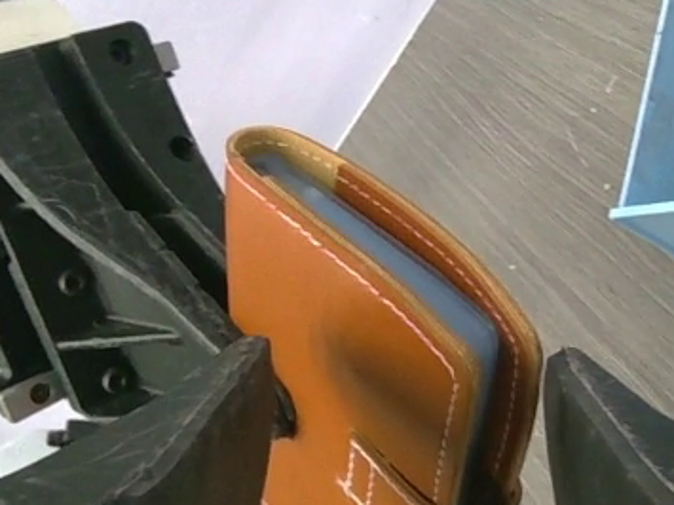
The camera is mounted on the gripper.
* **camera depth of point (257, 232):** 163mm.
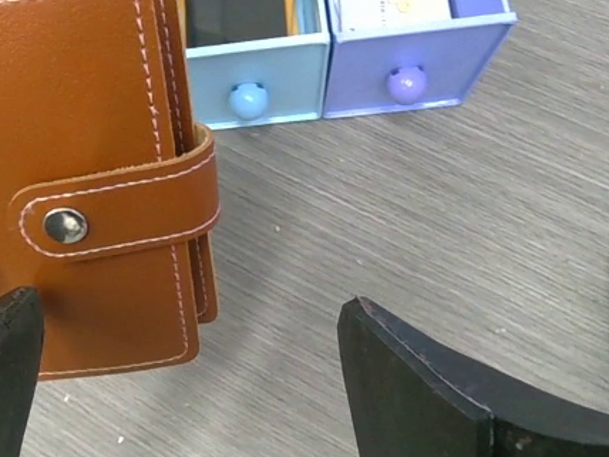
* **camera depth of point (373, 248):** 320mm.
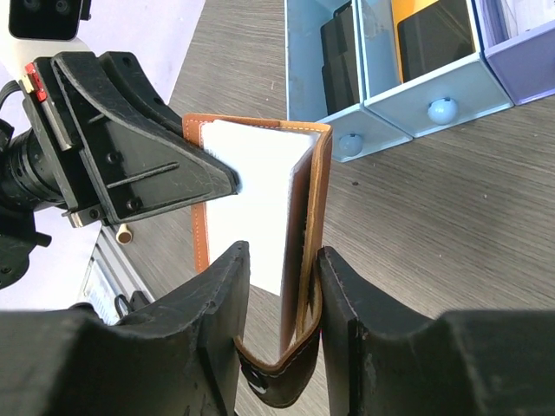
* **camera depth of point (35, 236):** 290mm.
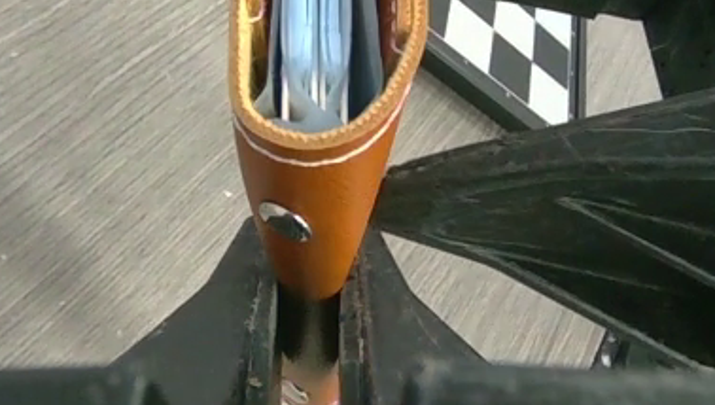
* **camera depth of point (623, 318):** 167mm.
